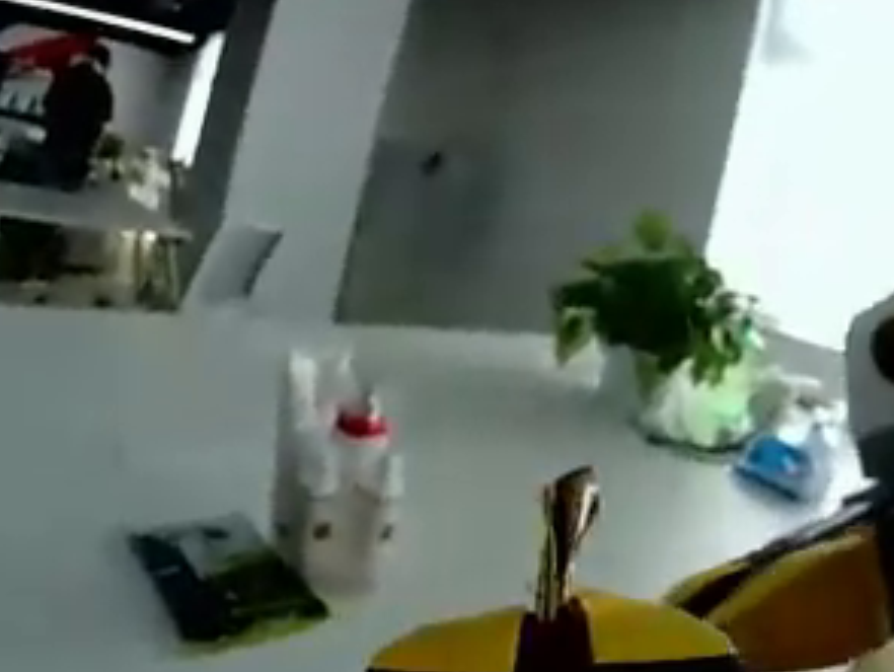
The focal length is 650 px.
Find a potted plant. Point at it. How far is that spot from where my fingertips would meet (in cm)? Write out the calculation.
Where the fingertips would meet: at (531, 553), depth: about 12.4 cm
Potted plant: at (643, 299), depth: about 118.1 cm
Ahead = object depth - fingertip depth = 118.1 - 12.4 = 105.7 cm
Right of the fingertips: about 18.5 cm
Down from the fingertips: about -6.0 cm
Total distance = sqrt(ahead^2 + right^2 + down^2) = sqrt(105.7^2 + 18.5^2 + (-6.0)^2) = 107.5 cm
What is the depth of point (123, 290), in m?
3.55
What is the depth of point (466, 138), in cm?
356.9
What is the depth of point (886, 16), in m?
2.26
